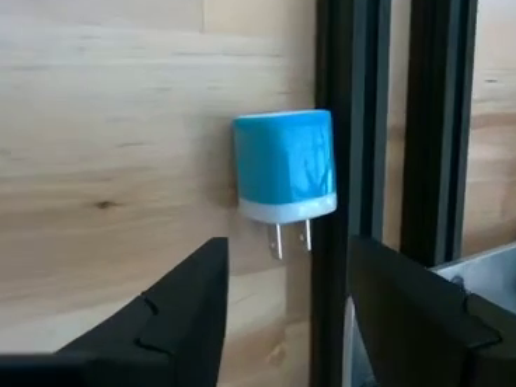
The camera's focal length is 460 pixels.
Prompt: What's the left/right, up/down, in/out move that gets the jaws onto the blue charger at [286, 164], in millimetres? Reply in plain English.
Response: Travel 1 mm to the left, 9 mm up and 49 mm forward.

